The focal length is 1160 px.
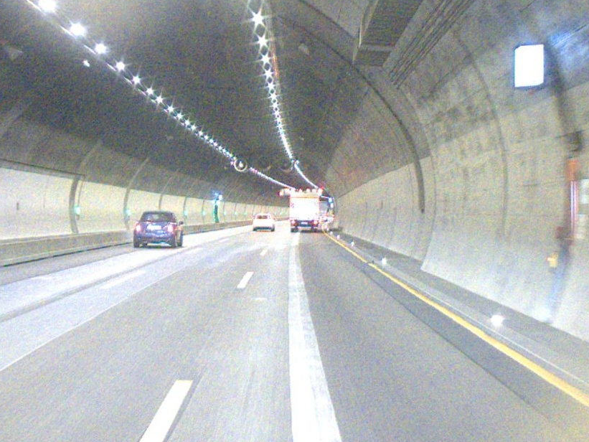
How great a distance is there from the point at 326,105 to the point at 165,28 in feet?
37.0

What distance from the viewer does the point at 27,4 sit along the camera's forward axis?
34115 mm

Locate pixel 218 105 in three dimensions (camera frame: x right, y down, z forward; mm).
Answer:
(-4896, -7113, 74618)

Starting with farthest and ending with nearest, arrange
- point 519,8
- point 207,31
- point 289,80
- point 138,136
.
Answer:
point 138,136
point 289,80
point 207,31
point 519,8

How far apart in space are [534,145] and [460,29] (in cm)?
279

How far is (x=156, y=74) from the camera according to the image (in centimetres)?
5618

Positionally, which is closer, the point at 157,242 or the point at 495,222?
the point at 495,222

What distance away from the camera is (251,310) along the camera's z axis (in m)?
18.1

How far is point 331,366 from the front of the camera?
457 inches

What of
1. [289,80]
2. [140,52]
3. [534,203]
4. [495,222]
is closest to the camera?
[534,203]

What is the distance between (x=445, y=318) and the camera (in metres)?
16.9

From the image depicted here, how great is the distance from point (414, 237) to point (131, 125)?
34.2 m

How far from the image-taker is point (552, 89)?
1580 cm

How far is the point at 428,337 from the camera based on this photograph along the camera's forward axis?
47.4 ft

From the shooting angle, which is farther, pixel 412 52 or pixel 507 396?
pixel 412 52

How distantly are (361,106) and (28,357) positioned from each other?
105 feet

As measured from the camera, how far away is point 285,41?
41.2m

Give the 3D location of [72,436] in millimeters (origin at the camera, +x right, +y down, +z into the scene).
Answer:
(-1503, 1397, 7919)

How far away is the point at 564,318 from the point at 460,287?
799cm

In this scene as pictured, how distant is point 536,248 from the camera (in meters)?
17.3

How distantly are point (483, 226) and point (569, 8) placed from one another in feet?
29.8

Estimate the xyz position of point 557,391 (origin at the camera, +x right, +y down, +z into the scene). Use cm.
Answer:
(226, 140, 997)

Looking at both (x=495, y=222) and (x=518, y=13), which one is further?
(x=495, y=222)
